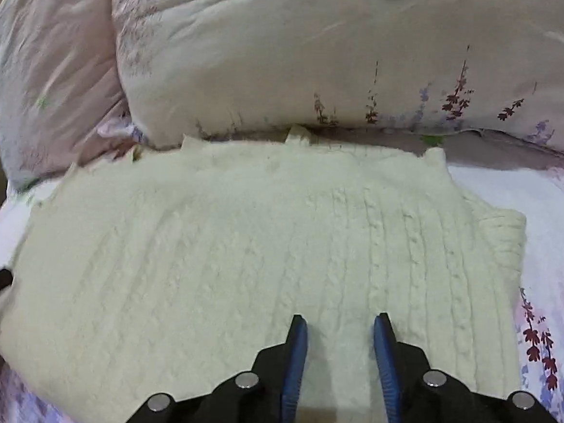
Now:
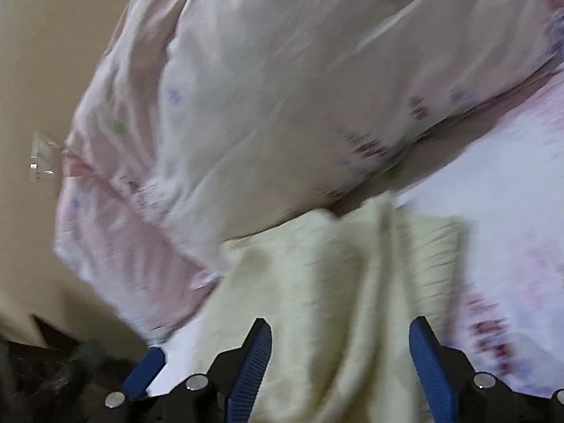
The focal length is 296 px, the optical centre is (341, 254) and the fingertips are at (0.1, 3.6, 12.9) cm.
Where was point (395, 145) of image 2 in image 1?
[464, 119]
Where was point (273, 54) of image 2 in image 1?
out of view
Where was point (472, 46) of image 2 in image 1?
out of view
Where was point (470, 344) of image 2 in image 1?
[520, 349]
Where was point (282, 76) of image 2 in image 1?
out of view
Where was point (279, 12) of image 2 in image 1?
out of view
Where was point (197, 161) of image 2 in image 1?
out of view
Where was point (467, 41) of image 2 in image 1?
out of view
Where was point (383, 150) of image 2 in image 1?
[457, 115]
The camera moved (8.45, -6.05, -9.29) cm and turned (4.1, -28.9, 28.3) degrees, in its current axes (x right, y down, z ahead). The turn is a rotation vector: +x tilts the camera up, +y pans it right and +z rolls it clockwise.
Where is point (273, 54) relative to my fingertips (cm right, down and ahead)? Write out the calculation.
In image 1: out of view, so can't triangulate
Depth ≈ 16.4 cm
Right of the camera ≈ -4.7 cm
Down from the camera ≈ -13.6 cm
Offset = (right, down, depth) - fingertips = (-4.7, -13.6, 16.4) - (0.1, 3.6, 12.9) = (-4.8, -17.2, 3.5) cm
Is that point where the fingertips would close? no
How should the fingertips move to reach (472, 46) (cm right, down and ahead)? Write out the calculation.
In image 1: out of view, so can't triangulate
Depth ≈ 16.5 cm
Right of the camera ≈ 9.8 cm
Down from the camera ≈ -15.6 cm
Offset = (right, down, depth) - fingertips = (9.8, -15.6, 16.5) - (0.1, 3.6, 12.9) = (9.7, -19.2, 3.6) cm
Is that point where the fingertips would close? no
